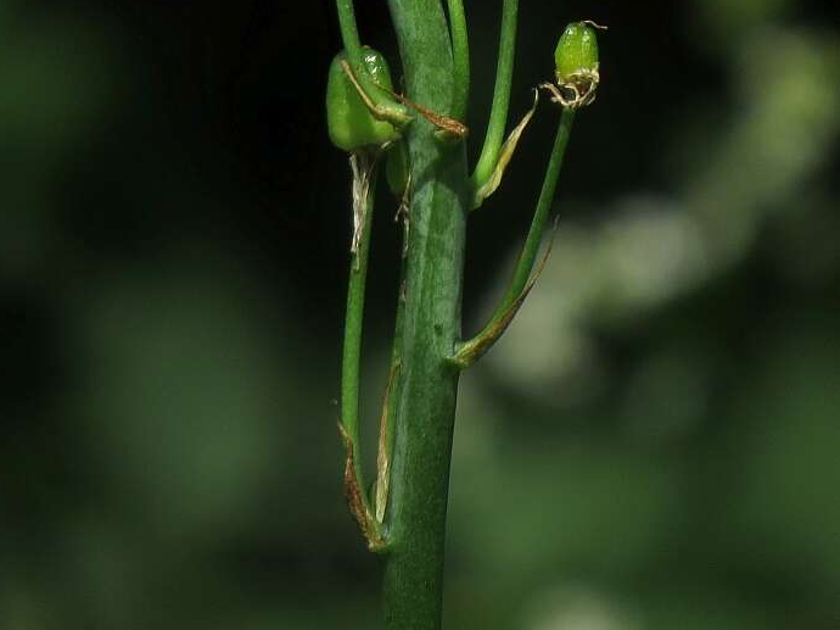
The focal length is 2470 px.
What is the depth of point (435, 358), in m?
0.191
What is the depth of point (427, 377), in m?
0.192
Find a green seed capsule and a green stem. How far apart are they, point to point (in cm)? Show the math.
Green seed capsule: pixel (353, 107), depth ≈ 19.0 cm
Green stem: pixel (356, 307), depth ≈ 18.9 cm
Offset in the image plane ≈ 1.5 cm
Depth offset = 19.0 - 18.9 = 0.1 cm
Straight-line distance = sqrt(offset in the image plane^2 + depth offset^2) = sqrt(1.5^2 + 0.1^2) = 1.5 cm
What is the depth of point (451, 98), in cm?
18.8
